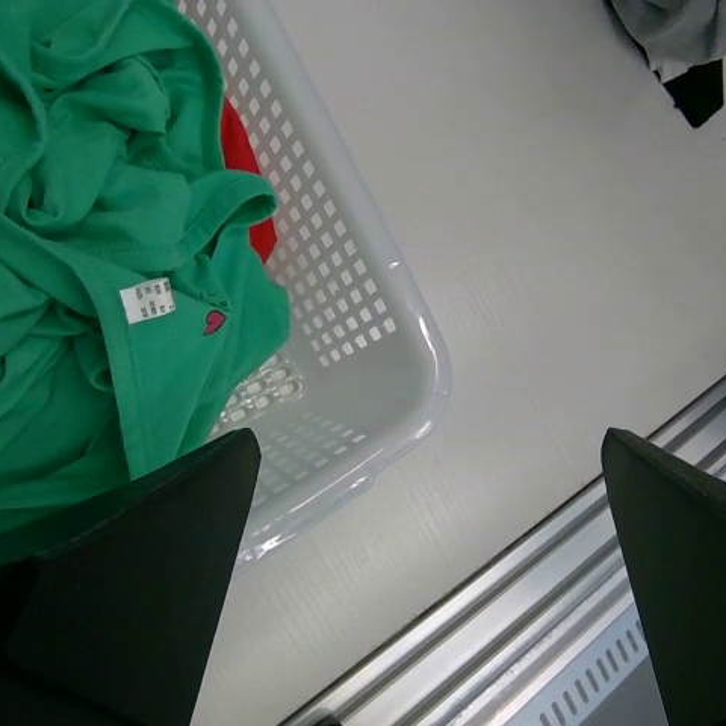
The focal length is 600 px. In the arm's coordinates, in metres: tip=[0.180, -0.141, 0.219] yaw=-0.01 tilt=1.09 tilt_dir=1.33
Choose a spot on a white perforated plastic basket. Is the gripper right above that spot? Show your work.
White perforated plastic basket: at (351, 394)
Going straight down, the gripper lands at: (314, 452)
Gap right in the image ≈ 0.026 m
Gap up in the image ≈ 0.031 m
Image right, in the arm's axes = (cos(yaw), sin(yaw)) = (cos(-0.01), sin(-0.01)) = (1.000, -0.010)
Image up, in the arm's axes = (-sin(yaw), cos(yaw)) = (0.010, 1.000)
Move = gap right × image right + gap up × image up = 0.026 × (1.000, -0.010) + 0.031 × (0.010, 1.000) = (0.026, 0.031) m
New position = tip + move = (0.180, -0.141) + (0.026, 0.031) = (0.206, -0.110) m
Length of the move = √(0.026² + 0.031²) = 0.040 m
Lined up (within 0.02 m)? 0.040 ≥ 0.02, so no
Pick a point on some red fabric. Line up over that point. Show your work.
Red fabric: at (238, 152)
Going straight down, the gripper lands at: (314, 452)
Gap right in the image ≈ -0.040 m
Gap up in the image ≈ 0.148 m
Image right, in the arm's axes = (cos(yaw), sin(yaw)) = (cos(-0.01), sin(-0.01)) = (1.000, -0.010)
Image up, in the arm's axes = (-sin(yaw), cos(yaw)) = (0.010, 1.000)
Move = gap right × image right + gap up × image up = -0.040 × (1.000, -0.010) + 0.148 × (0.010, 1.000) = (-0.039, 0.148) m
New position = tip + move = (0.180, -0.141) + (-0.039, 0.148) = (0.141, 0.007) m
Length of the move = √((-0.039)² + 0.148²) = 0.153 m
Lined up to begin with (within 0.02 m)? 0.153 ≥ 0.02, so no
